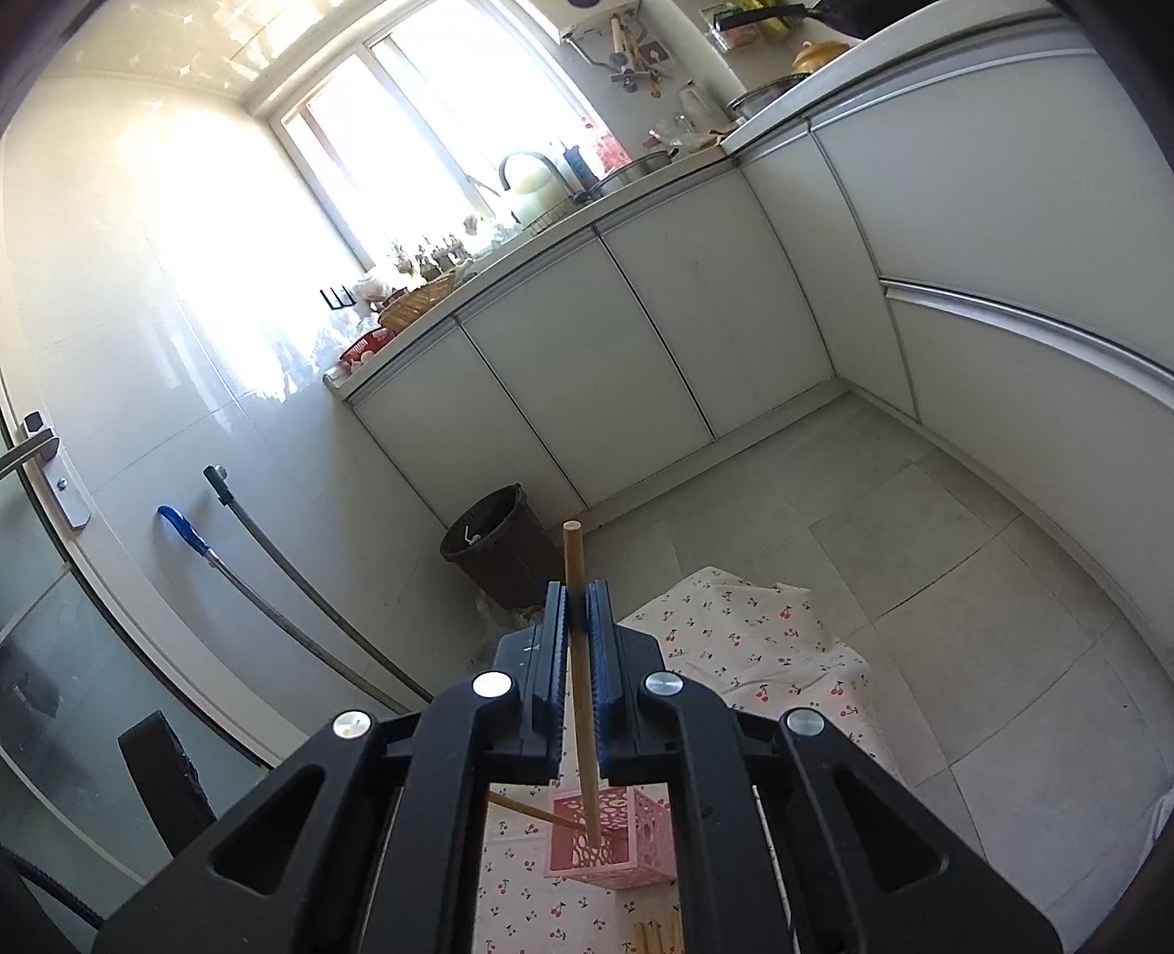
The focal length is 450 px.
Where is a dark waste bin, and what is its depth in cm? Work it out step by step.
Pixel: (495, 541)
Edge pixels: (479, 585), (537, 518)
Apparent size = √((537 - 479)² + (585 - 518)²) = 89 px
Real size ≈ 22.0 cm
Distance = focal length · real size / apparent size = 450 · 22.0 / 89 = 111.2 cm
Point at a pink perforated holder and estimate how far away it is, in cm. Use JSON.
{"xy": [633, 856], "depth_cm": 23.1}
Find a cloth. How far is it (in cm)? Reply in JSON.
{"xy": [760, 647], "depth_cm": 42.5}
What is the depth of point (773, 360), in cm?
109.6
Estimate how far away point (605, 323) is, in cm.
106.0
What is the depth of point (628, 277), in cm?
100.6
